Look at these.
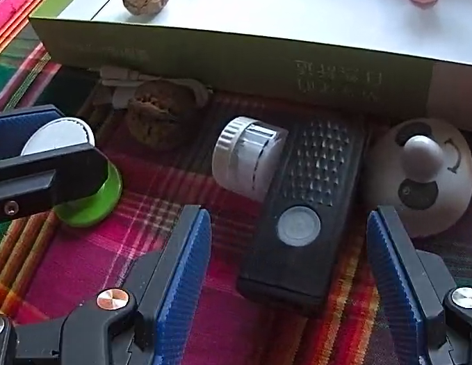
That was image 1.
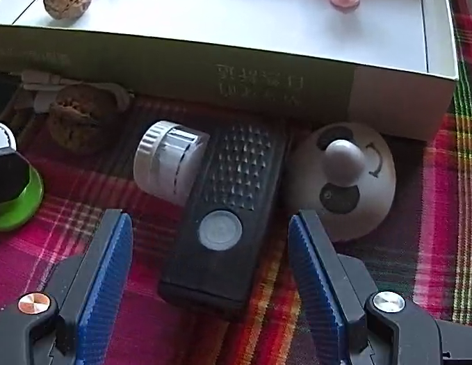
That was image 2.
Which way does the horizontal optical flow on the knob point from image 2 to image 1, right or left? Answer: Right
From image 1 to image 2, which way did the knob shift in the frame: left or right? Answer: Left
